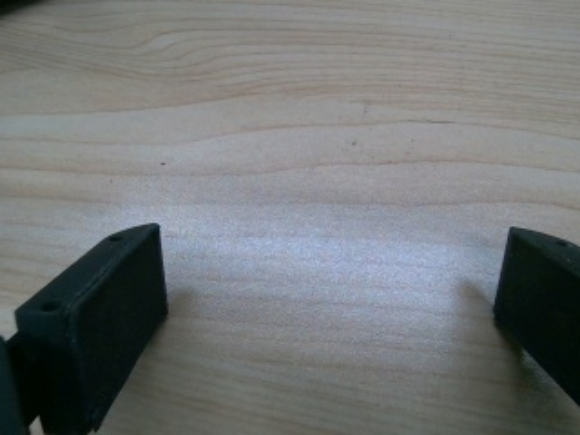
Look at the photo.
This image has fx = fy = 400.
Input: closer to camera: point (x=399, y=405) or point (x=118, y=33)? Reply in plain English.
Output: The closer one is point (x=399, y=405).
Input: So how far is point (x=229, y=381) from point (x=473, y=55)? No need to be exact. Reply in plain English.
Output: Looks like 7 inches.
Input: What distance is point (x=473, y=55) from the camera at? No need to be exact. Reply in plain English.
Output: That's 7 inches.
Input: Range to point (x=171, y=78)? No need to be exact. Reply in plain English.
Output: Depth: 7 inches.
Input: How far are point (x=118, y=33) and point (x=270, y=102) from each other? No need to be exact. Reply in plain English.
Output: The distance is about 4 inches.
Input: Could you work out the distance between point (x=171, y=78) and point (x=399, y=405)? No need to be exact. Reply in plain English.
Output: Roughly 6 inches.
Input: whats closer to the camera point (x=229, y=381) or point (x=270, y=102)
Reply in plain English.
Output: I'd say point (x=229, y=381).
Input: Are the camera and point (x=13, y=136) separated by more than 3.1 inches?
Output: yes
